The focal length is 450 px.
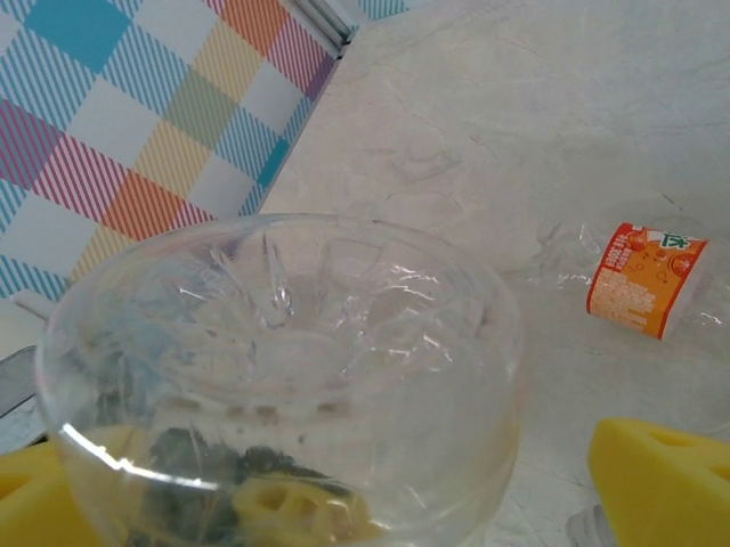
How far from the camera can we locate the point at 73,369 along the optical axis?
0.339 ft

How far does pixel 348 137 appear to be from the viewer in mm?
589

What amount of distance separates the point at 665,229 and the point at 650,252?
0.069m

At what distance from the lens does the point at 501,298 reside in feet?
1.127

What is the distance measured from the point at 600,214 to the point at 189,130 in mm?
575

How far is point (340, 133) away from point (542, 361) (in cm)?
41.9

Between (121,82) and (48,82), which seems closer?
(48,82)

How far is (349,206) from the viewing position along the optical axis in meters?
0.526

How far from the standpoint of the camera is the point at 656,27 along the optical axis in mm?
354

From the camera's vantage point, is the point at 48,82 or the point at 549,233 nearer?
the point at 549,233

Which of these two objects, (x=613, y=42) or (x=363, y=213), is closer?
(x=613, y=42)

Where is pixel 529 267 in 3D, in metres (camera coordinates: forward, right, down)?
(0.343, 0.130, -0.006)

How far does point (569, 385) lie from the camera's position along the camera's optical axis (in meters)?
0.290

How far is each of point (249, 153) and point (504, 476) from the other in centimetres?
61.7

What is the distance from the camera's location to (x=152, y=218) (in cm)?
66.0

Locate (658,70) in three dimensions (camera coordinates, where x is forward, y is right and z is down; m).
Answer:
(0.338, 0.228, -0.156)

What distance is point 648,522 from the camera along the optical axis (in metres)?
0.076

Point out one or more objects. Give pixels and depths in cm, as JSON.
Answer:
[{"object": "orange-labelled bottle", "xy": [645, 279], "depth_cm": 23.7}]
